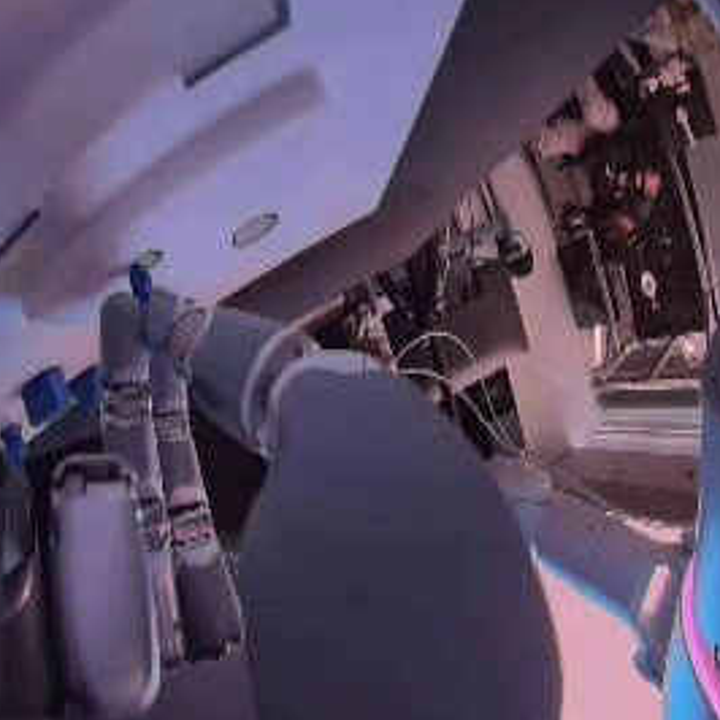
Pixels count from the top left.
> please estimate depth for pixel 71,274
9.2 centimeters
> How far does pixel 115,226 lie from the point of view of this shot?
8.9 centimeters
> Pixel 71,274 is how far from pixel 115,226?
2.3 centimeters
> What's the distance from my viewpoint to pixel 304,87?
9.8 centimeters
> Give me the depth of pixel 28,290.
8.0 centimeters
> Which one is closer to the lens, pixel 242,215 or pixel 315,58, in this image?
pixel 315,58
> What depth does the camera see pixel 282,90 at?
9.3 centimeters
